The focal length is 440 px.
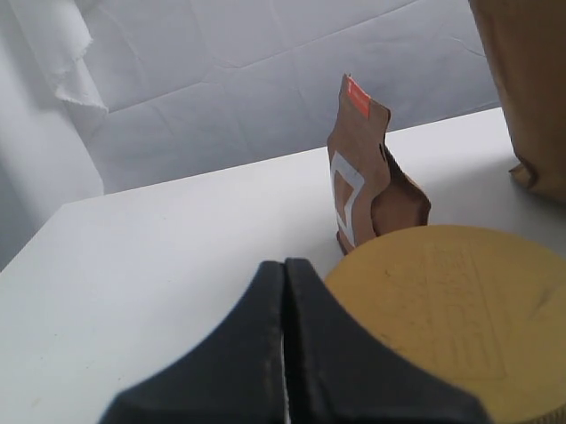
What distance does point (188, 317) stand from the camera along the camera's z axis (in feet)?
1.351

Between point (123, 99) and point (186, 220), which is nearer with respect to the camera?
point (186, 220)

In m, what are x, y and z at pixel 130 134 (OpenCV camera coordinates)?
(-0.296, -0.150, 0.845)

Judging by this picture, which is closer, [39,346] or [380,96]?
[39,346]

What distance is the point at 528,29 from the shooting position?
0.306m

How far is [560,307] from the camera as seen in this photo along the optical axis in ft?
0.572

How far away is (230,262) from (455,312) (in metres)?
0.314

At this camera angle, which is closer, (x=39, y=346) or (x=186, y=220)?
(x=39, y=346)

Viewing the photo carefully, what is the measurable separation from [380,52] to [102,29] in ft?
1.583

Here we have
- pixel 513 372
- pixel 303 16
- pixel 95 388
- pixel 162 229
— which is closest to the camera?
pixel 513 372

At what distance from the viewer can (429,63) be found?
78.4 cm

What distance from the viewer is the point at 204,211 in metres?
0.573

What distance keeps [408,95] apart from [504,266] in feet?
2.238

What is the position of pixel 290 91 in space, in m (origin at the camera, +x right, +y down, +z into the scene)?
(0.014, -0.224, 0.800)

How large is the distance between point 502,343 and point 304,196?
38.8cm

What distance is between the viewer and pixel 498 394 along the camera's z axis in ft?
0.488

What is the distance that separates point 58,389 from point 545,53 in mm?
461

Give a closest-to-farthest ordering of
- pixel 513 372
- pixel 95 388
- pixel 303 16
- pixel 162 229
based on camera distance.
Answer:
pixel 513 372 → pixel 95 388 → pixel 162 229 → pixel 303 16

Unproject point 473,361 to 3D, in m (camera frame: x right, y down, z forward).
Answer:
(0.068, 0.053, 0.160)

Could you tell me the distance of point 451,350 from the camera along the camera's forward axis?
0.165 metres

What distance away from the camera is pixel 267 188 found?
582 millimetres

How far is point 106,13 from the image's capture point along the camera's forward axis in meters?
0.728
